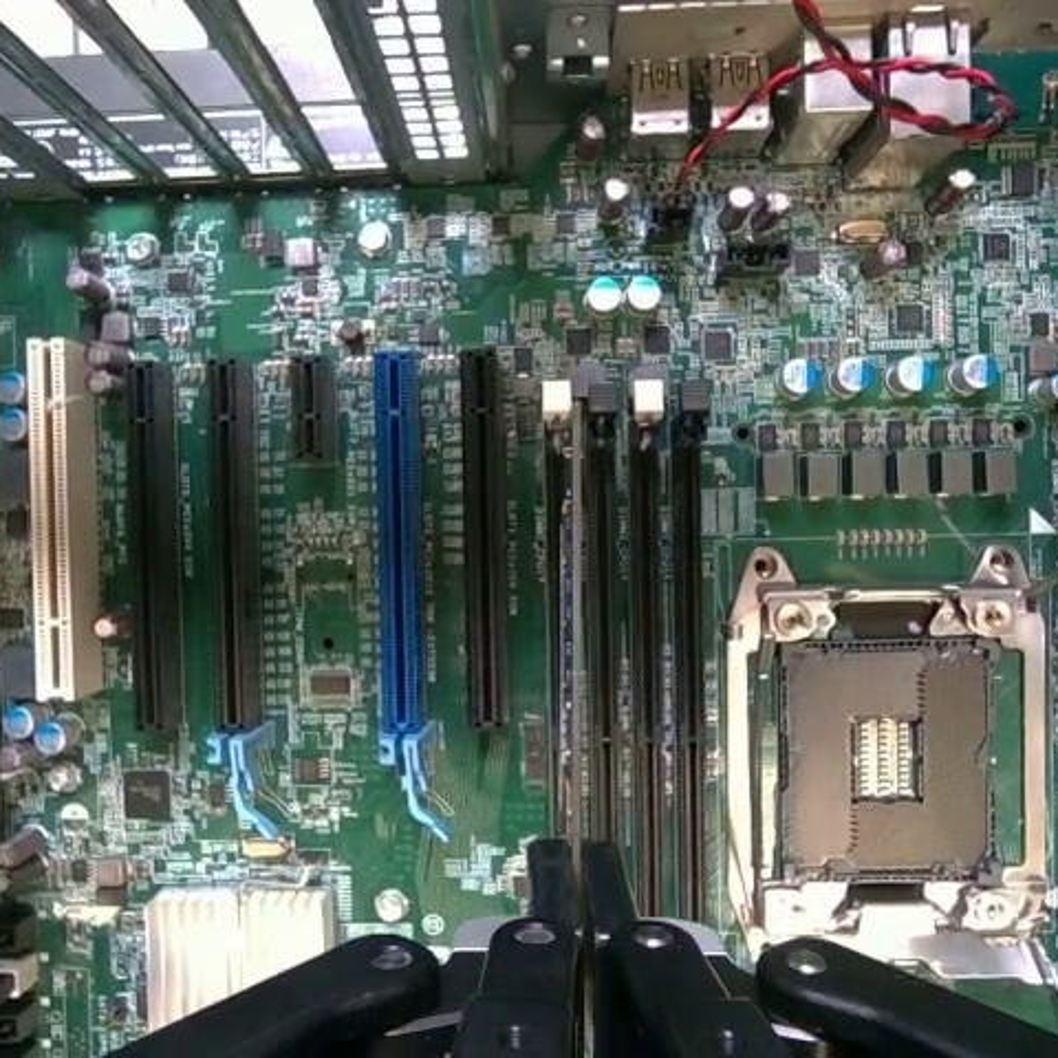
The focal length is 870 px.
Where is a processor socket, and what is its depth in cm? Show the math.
Pixel: (882, 752)
Edges: (724, 764), (1045, 761)
Span in pixels = √((1045 − 724)² + (764 − 761)²) = 321 px
Physical span ≈ 7.8 cm
Distance from the camera = focal length × physical span / span in pixels = 870 × 7.8 / 321 = 21.1 cm
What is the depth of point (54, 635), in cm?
20.4
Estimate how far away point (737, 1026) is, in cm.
8.0
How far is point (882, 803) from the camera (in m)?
0.209
